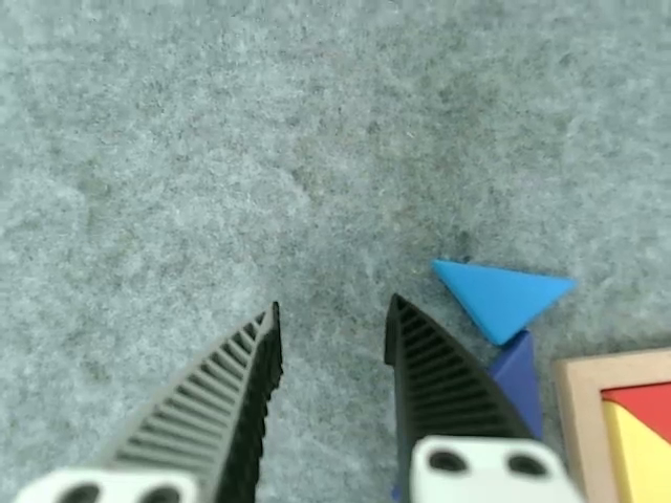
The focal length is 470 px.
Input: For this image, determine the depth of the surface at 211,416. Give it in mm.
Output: About 92 millimeters.
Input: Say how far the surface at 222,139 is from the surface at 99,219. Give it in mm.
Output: 50 millimeters or so.
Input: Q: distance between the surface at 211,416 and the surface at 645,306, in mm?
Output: I'd say 152 millimeters.
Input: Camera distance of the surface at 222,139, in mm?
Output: It's 168 millimeters away.
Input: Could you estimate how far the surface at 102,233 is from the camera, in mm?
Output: Roughly 159 millimeters.
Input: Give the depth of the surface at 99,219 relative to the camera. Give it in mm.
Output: 160 millimeters, roughly.
